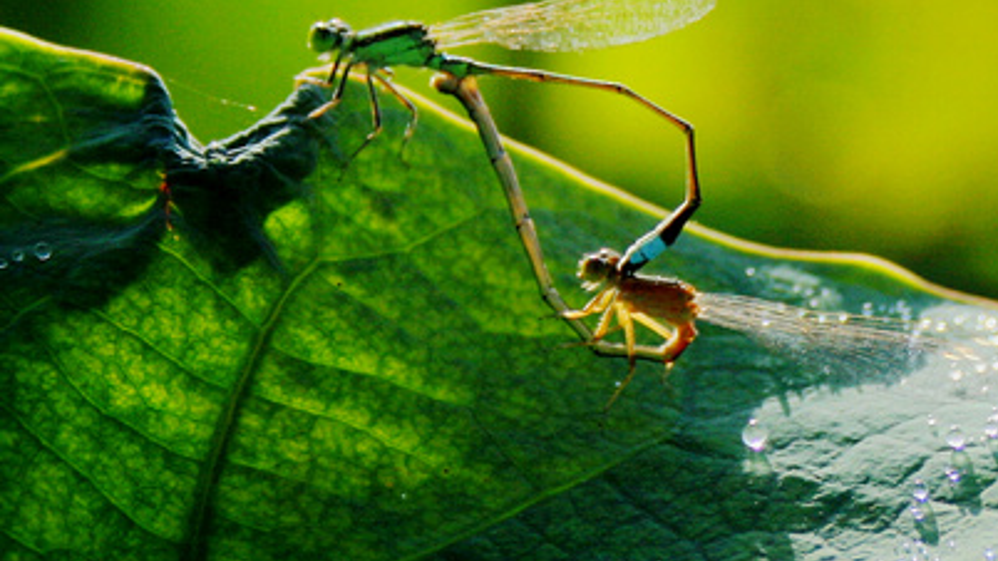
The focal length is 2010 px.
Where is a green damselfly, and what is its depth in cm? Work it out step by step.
Location: (539, 35)
Endpoints: (311, 40), (693, 21)
Size in the image = sqrt((693 - 311)^2 + (40 - 21)^2) = 382 px
Physical size ≈ 2.2 cm
Distance from the camera = focal length * physical size / size in the image = 2010 * 2.2 / 382 = 11.6 cm
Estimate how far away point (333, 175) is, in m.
0.078
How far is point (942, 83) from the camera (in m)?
0.132
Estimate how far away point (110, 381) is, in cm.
7.4
